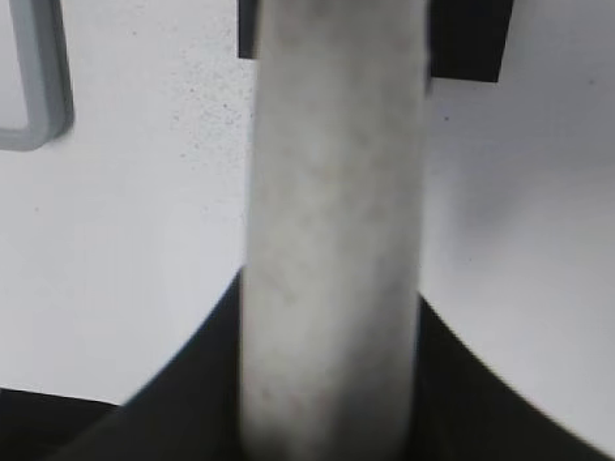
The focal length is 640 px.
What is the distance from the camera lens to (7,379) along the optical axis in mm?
280

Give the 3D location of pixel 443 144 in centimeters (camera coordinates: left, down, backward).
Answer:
(-4.3, -2.7, -19.9)

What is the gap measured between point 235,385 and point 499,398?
3.3cm

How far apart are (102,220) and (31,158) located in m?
0.031

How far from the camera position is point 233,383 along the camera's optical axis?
0.278 ft

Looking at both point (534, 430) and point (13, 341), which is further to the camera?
point (13, 341)

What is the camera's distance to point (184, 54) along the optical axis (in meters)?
0.194

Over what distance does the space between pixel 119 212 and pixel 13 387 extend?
107 millimetres

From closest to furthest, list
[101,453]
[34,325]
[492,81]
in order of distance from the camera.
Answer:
[101,453] < [492,81] < [34,325]

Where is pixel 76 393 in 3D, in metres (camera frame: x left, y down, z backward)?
(0.097, 0.068, -0.281)

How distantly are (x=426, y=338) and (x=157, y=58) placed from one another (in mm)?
139

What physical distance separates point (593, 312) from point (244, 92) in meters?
0.143

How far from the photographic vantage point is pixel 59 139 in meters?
0.215

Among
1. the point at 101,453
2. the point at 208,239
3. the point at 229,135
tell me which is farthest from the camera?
the point at 208,239

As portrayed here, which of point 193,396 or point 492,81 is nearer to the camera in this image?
point 193,396

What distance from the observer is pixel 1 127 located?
21.0 cm

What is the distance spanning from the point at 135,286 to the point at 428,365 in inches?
7.06

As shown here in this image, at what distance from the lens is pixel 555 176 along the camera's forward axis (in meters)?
0.200

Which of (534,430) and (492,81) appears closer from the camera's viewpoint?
(534,430)

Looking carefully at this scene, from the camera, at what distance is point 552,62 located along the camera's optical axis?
181 mm

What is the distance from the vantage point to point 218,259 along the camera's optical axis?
0.234 meters

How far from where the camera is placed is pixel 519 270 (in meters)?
0.221

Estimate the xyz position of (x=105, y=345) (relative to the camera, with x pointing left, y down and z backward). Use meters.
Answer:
(0.080, 0.045, -0.264)
